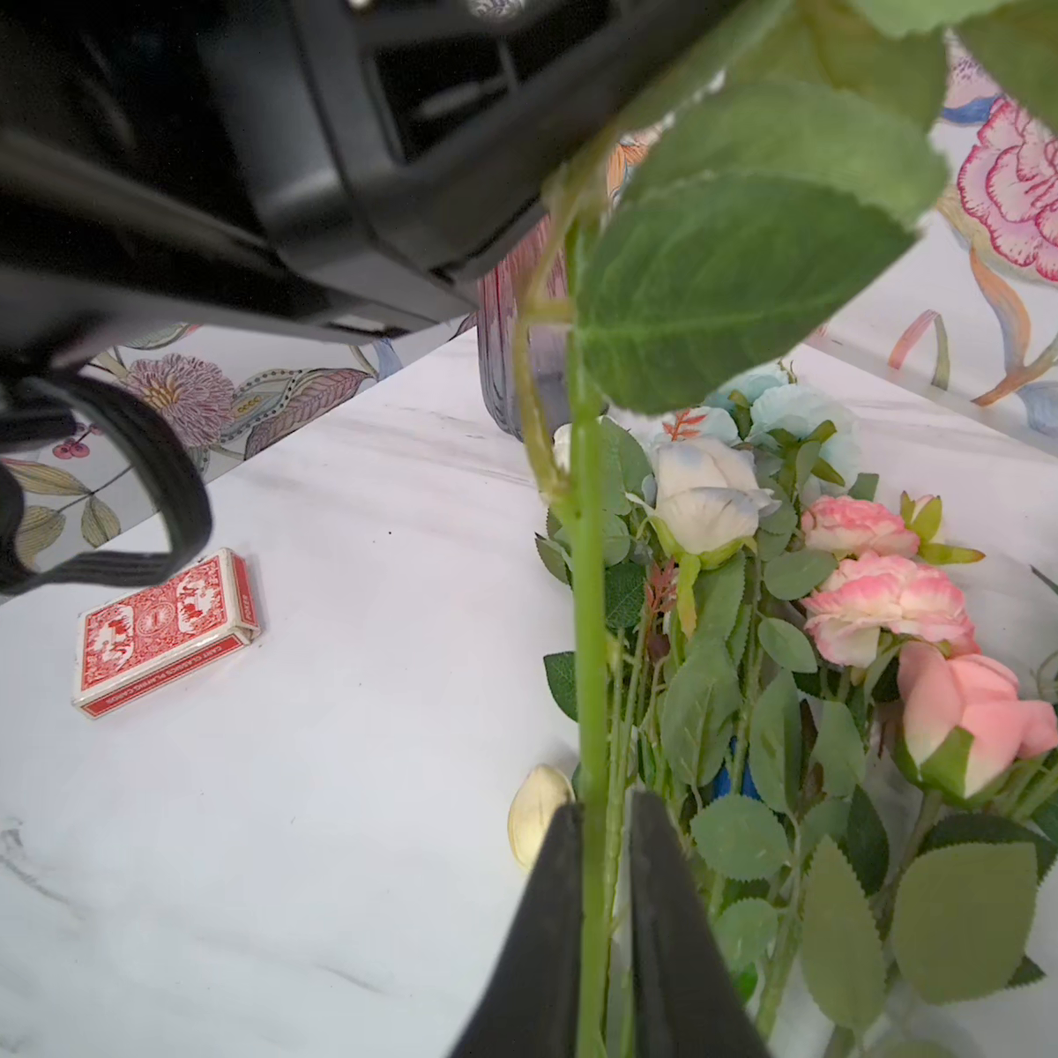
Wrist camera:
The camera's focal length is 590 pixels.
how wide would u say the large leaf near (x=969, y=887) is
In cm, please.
about 5.2 cm

